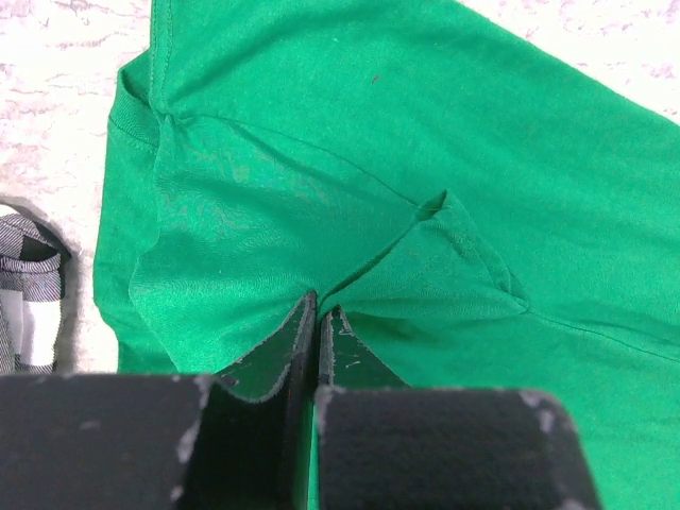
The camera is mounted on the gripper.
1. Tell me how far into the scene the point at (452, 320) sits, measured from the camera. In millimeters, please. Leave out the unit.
238
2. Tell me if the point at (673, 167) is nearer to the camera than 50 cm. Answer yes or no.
yes
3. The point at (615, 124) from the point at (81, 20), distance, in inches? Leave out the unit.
11.7
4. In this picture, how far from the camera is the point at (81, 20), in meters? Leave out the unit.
0.216
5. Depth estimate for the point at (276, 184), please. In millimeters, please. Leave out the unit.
228
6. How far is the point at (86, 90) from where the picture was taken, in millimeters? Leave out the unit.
224
